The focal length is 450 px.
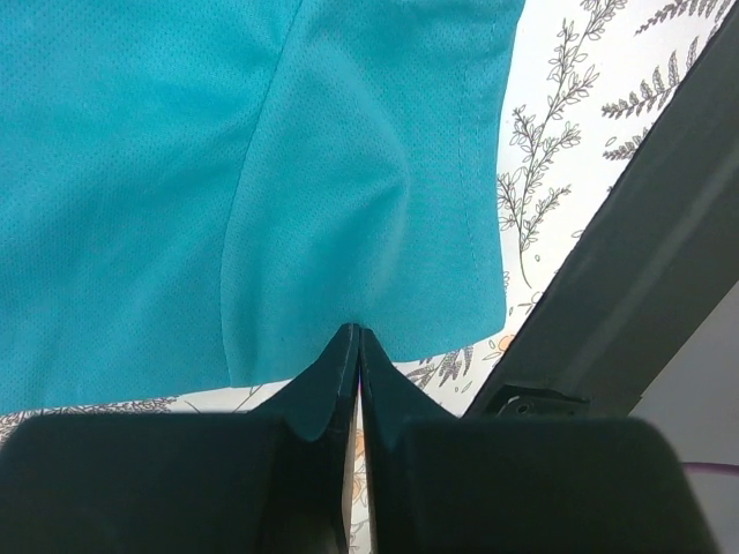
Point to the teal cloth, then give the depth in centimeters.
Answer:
(348, 173), 16.1 centimeters

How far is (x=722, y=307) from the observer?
270 millimetres

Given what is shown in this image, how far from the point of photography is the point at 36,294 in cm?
15.6

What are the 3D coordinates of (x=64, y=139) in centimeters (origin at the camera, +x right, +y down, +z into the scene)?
(-9.1, -4.3, 13.7)

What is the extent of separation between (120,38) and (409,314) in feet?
0.445

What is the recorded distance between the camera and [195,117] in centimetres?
14.4

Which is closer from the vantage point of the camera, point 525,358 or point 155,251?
point 155,251

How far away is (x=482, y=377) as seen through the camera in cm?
24.7

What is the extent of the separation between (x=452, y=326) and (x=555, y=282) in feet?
0.219

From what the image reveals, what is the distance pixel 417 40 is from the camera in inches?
5.74

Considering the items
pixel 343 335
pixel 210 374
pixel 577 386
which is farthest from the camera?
pixel 577 386

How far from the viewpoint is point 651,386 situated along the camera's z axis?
0.294m

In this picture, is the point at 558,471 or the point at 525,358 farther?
the point at 525,358

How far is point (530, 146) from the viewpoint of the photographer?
0.182 meters

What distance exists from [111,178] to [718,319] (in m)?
0.333

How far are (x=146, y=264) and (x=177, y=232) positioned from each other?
1.7cm

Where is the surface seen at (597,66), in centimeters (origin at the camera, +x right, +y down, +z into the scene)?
(9.1, -8.2, 17.2)

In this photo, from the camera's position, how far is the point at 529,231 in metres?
0.204
